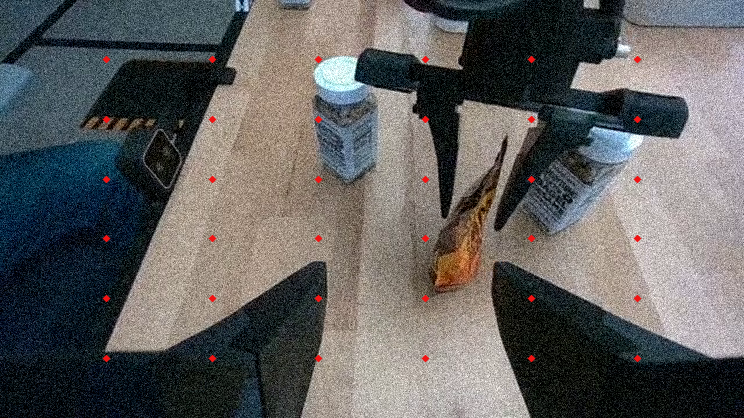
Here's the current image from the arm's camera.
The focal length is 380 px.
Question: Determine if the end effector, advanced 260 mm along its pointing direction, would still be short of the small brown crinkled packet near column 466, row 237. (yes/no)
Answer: No.

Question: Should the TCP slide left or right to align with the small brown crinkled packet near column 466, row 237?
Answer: Right.

